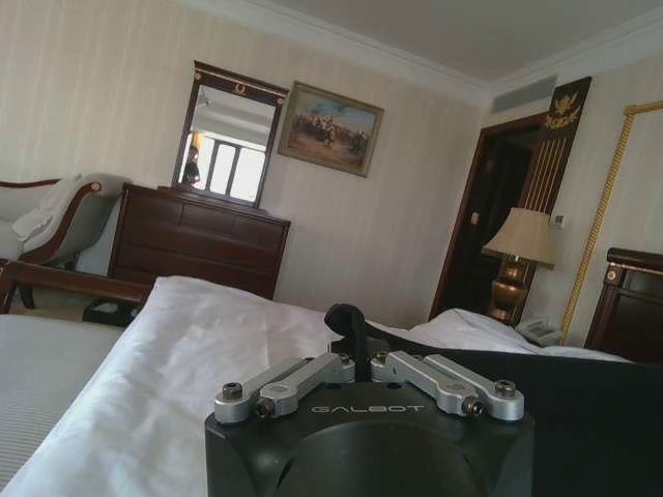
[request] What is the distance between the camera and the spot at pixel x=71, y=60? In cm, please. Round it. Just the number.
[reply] 296
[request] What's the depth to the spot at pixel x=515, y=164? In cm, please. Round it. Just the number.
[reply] 358
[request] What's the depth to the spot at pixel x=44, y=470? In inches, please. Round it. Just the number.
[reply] 20
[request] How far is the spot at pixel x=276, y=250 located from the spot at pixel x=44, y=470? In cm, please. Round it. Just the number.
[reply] 254
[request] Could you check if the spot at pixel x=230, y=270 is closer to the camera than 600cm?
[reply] yes
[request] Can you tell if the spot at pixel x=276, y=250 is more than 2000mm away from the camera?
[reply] yes
